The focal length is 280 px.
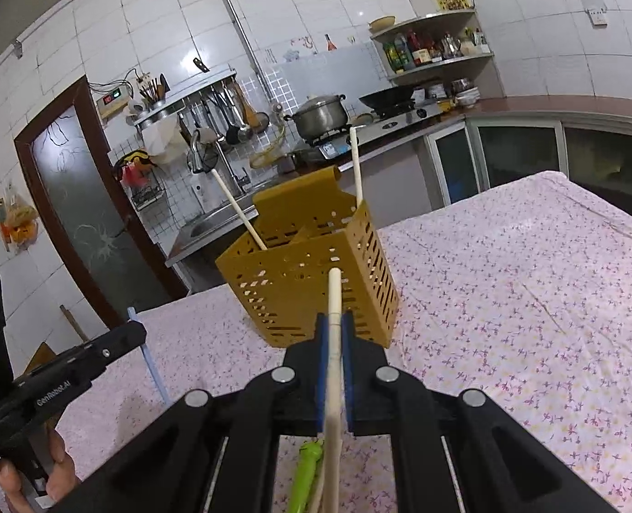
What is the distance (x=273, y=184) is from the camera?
1271mm

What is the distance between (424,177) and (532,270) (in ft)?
3.783

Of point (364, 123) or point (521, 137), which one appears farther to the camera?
point (364, 123)

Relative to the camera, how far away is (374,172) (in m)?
1.161

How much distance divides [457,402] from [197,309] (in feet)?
1.698

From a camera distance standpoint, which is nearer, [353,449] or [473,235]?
[353,449]

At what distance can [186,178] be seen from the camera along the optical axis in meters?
1.369

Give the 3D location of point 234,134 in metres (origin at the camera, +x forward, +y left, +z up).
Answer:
(1.262, 0.409, 0.600)

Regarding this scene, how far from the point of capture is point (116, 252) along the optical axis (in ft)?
4.415

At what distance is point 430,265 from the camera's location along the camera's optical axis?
0.332m

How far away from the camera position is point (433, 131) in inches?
44.84

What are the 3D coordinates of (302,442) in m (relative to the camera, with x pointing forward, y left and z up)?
(0.204, 0.014, -0.160)

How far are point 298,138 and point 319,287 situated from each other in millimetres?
1427

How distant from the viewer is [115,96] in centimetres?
103.1

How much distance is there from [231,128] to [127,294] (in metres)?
1.155

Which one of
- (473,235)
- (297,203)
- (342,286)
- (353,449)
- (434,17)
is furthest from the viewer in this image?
(434,17)

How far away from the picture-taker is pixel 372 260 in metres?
0.253
